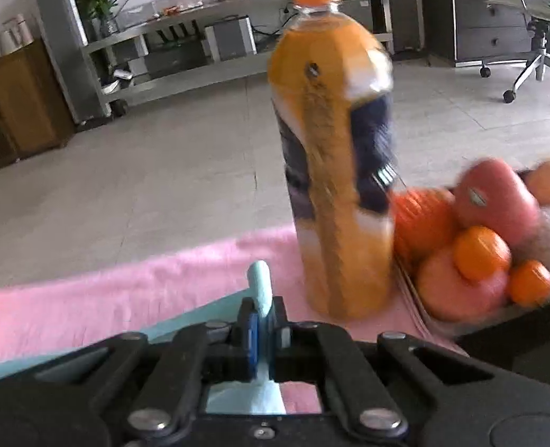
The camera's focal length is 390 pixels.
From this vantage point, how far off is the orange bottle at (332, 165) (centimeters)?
24.6 centimeters
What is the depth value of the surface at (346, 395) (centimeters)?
6.4 centimeters
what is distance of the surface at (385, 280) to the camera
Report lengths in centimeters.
32.9 centimeters
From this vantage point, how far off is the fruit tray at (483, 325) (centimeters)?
28.3 centimeters
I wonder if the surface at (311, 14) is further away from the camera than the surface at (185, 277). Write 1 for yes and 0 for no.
0
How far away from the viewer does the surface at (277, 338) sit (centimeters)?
10.1 centimeters
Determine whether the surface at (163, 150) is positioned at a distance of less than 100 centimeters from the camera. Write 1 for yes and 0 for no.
0
